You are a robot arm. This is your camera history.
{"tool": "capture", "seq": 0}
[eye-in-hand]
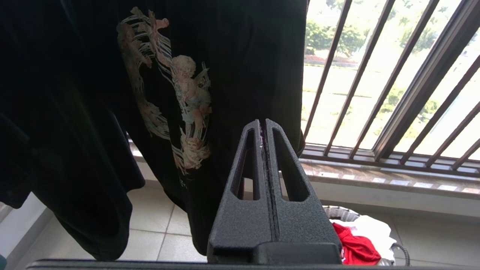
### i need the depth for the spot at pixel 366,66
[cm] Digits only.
92.7

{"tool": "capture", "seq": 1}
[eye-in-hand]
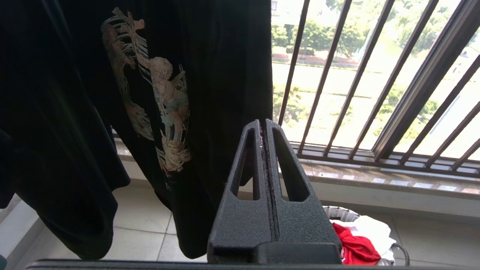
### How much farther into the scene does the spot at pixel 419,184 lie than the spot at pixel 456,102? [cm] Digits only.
19.3

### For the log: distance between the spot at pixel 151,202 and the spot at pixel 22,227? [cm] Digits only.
56.5

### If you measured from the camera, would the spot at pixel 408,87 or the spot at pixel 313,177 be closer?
spot at pixel 408,87

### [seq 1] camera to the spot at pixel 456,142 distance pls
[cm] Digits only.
114.8

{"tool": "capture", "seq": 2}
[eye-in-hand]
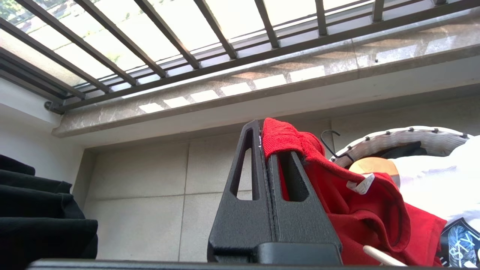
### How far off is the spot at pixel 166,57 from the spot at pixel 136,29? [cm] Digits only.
13.6

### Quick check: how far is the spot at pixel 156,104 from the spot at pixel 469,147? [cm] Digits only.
85.1

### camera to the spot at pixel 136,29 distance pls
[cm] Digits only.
70.1

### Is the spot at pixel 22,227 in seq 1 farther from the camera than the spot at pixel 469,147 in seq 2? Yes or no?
Yes

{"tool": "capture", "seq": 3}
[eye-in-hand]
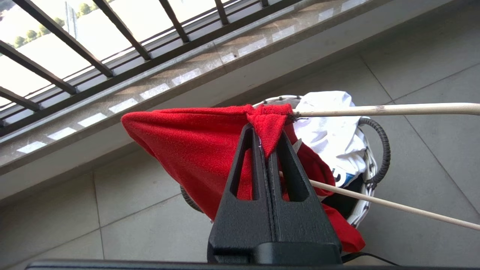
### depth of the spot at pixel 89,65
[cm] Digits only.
74.9

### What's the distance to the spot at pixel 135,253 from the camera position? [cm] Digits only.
90.5

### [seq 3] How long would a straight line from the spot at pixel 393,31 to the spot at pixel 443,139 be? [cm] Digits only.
44.3

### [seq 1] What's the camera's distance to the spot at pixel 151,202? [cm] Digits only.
135.5

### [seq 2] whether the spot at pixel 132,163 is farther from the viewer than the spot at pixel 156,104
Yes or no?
Yes

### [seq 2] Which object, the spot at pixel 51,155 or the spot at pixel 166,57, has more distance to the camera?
spot at pixel 51,155

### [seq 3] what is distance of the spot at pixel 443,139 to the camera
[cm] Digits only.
81.4

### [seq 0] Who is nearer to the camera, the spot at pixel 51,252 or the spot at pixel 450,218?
spot at pixel 51,252

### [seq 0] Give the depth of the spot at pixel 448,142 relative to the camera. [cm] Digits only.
111.4

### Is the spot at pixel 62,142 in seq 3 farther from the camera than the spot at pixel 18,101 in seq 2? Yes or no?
No

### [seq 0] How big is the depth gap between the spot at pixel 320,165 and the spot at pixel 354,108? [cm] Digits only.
17.3

